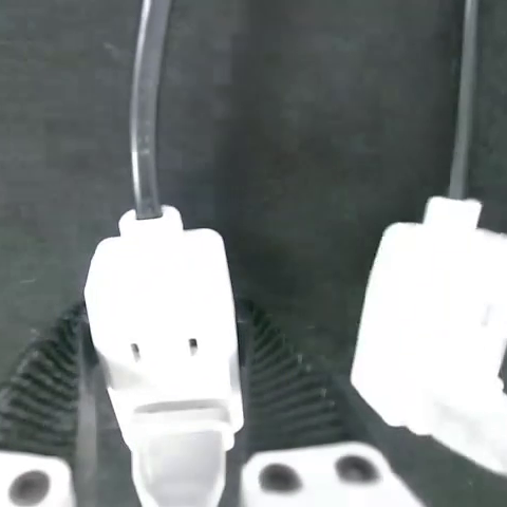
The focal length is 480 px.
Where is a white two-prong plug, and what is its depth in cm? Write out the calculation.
Pixel: (160, 300)
Opposite edges: (103, 370), (237, 347)
Size in the image = √((237 − 103)² + (370 − 347)²) = 136 px
Real size ≈ 2.9 cm
Distance = focal length × real size ÷ size in the image = 480 × 2.9 ÷ 136 = 10.2 cm
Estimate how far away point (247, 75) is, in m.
0.113
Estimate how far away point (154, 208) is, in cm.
9.8
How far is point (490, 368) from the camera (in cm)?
11.6
